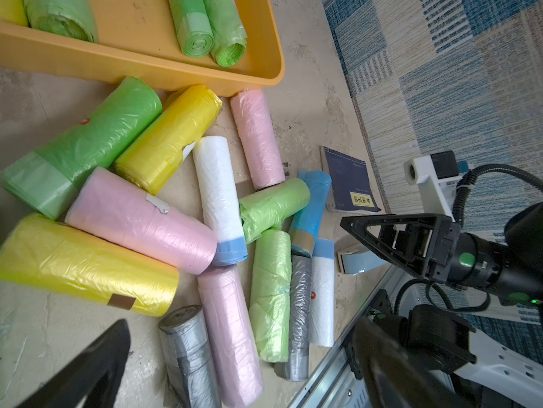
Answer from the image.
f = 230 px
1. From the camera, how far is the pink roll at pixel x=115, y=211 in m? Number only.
0.188
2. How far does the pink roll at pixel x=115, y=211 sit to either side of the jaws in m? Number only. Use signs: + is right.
-0.105
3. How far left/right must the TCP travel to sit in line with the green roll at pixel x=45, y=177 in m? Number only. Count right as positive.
-0.150
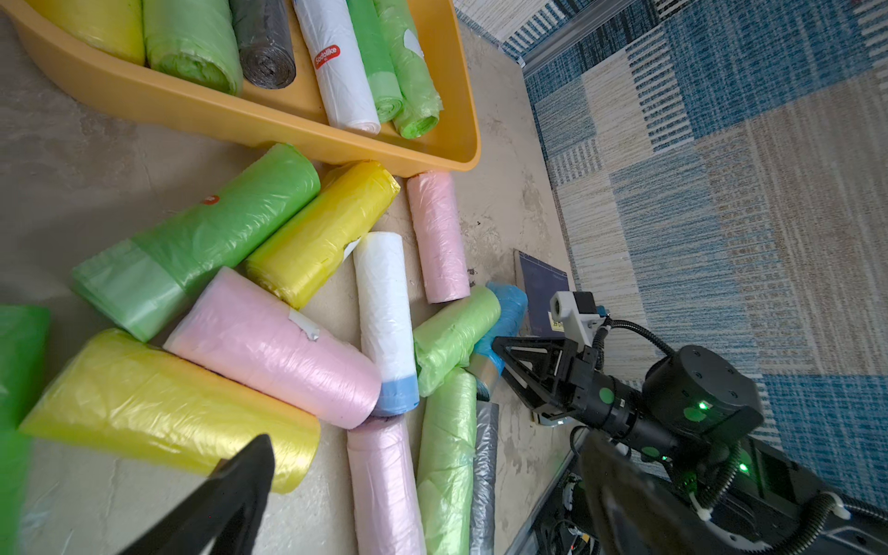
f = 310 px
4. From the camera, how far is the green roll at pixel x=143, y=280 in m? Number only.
0.157
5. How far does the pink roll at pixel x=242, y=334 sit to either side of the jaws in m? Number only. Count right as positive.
-0.105
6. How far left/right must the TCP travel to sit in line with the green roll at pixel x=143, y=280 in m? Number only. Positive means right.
-0.144
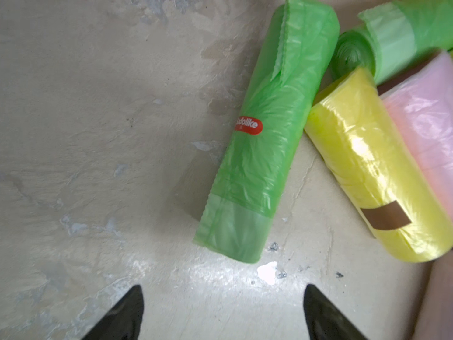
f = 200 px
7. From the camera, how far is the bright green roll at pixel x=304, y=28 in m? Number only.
0.109
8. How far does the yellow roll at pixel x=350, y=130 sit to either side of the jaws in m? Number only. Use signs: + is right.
0.075
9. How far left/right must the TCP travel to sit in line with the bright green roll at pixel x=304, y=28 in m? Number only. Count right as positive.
0.043
